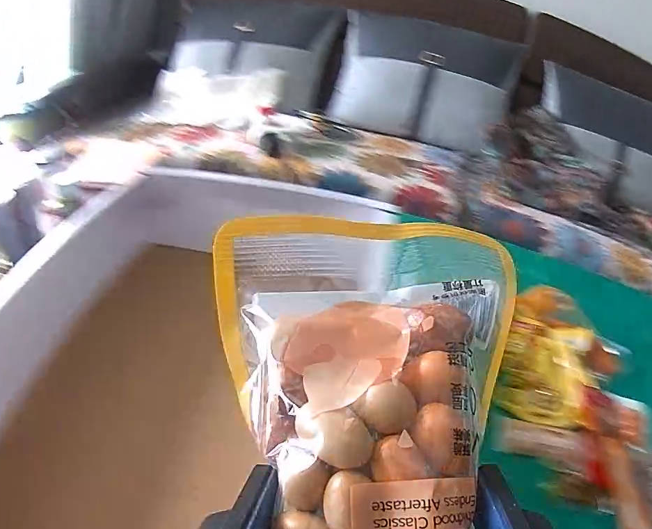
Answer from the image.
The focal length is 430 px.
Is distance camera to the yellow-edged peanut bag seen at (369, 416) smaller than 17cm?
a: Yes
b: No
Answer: a
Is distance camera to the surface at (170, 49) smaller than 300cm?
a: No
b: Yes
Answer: b
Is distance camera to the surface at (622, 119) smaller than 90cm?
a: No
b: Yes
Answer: a
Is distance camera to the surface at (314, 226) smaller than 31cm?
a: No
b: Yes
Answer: b
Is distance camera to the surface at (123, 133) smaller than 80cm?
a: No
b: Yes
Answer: a
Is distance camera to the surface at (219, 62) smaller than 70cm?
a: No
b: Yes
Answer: a
